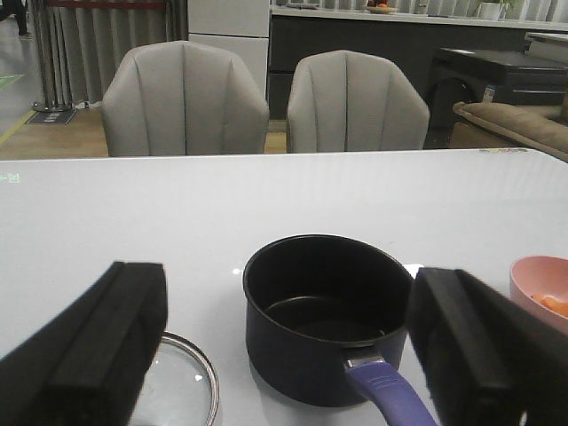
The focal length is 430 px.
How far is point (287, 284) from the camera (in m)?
0.513
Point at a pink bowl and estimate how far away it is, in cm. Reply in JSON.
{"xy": [535, 274], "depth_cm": 54.7}
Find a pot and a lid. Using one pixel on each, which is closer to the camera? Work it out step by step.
Pot: at (328, 295), depth ≈ 52.4 cm
Lid: at (178, 395), depth ≈ 40.1 cm
Compare the depths: 40.1 < 52.4
Closer to the camera: lid
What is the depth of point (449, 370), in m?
0.084
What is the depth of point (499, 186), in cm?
90.2
